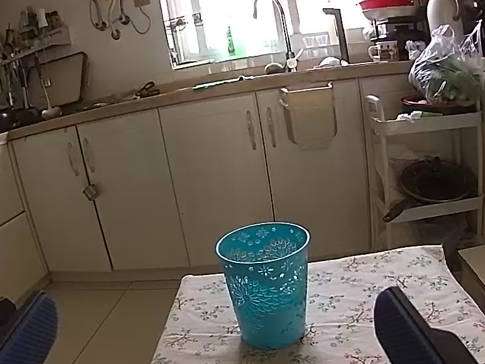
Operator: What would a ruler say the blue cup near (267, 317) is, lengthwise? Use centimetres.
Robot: about 19.5 centimetres
